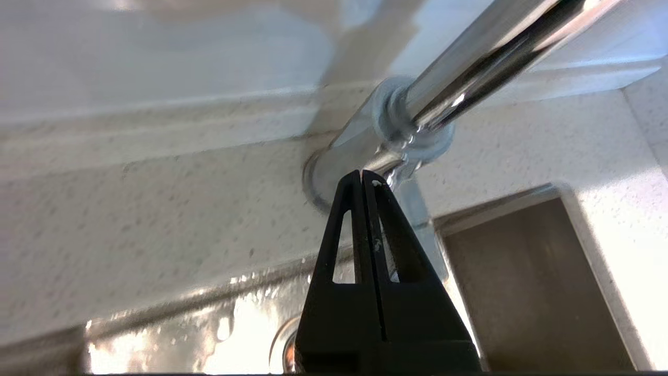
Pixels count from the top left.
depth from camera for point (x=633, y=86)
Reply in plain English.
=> Seen from the camera, point (x=633, y=86) lies at a depth of 38.7cm.
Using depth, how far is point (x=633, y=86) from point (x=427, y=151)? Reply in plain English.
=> Taking depth into account, point (x=633, y=86) and point (x=427, y=151) are 39.5cm apart.
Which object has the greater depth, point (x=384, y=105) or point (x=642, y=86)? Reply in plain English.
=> Of point (x=384, y=105) and point (x=642, y=86), the one with the larger depth is point (x=642, y=86).
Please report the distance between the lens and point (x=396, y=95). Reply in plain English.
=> The depth of point (x=396, y=95) is 15.4cm.
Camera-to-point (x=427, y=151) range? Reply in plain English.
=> The distance from the camera to point (x=427, y=151) is 15.6cm.
